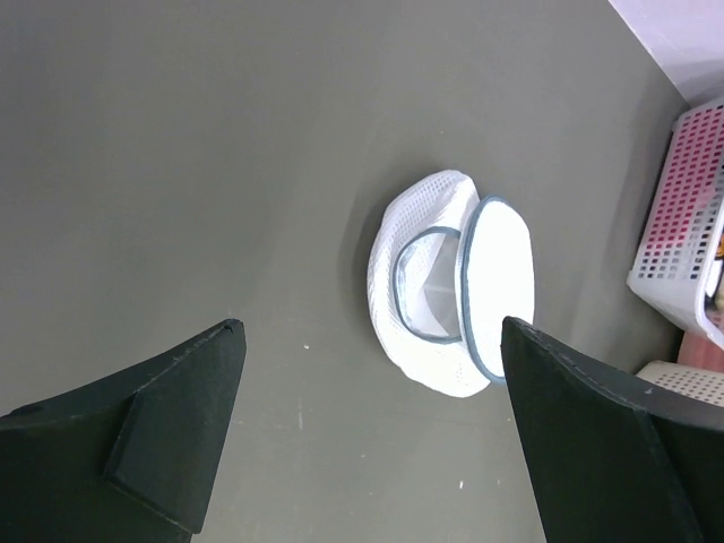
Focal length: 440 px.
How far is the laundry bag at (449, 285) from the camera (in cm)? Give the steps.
Actual size ≈ 16.0 cm
Opposite edges: (408, 377), (490, 197)
Apparent size = √((490 - 408)² + (377 - 197)²) = 198 px
Depth = focal length × actual size / apparent size = 440 × 16.0 / 198 = 35.6 cm
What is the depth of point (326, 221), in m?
0.347
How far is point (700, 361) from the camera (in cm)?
67.1
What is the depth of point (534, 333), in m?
0.126
